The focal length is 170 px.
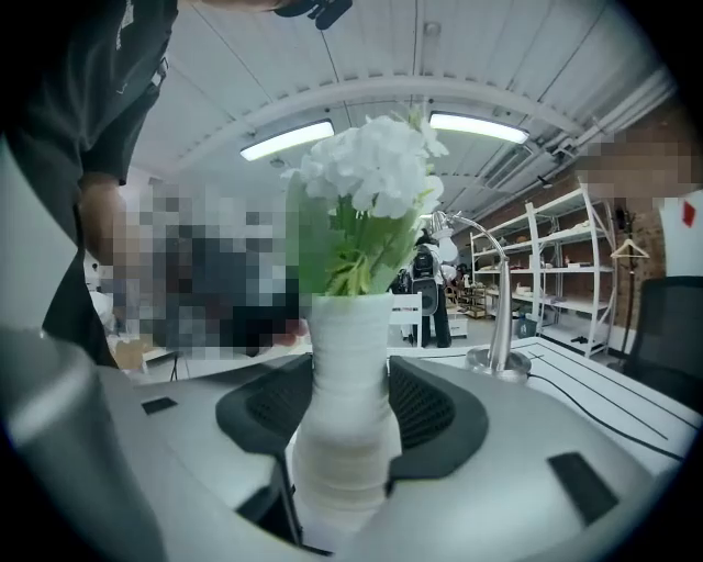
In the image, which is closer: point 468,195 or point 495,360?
point 495,360

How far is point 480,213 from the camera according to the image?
12.226 ft

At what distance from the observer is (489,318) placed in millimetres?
2791

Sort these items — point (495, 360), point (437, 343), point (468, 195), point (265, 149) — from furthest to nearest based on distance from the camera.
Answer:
point (468, 195) → point (437, 343) → point (265, 149) → point (495, 360)

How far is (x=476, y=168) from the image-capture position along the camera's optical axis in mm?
2244

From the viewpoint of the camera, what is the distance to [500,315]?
0.274 metres

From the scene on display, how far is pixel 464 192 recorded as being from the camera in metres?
3.085

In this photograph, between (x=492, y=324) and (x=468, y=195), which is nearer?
(x=492, y=324)

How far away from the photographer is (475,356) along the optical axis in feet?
1.013

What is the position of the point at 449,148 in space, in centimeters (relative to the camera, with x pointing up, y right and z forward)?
(196.9, 147.4, 191.2)

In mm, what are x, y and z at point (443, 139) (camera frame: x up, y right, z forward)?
(1953, 1277, 1751)

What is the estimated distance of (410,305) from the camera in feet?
3.956

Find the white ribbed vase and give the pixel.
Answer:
[349,329]

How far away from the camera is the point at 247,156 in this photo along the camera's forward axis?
61.55 inches

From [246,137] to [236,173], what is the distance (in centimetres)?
98.0

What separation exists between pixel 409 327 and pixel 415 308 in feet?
4.359

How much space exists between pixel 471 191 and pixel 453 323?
299.7 centimetres

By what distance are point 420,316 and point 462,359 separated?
85.3 cm
